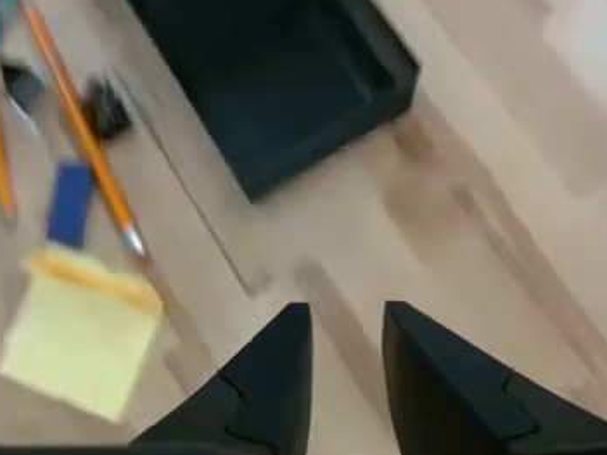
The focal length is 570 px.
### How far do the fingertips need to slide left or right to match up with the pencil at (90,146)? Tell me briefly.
Close to 5 in left.

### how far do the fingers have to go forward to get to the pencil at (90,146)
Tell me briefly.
9 in from the fingertips.

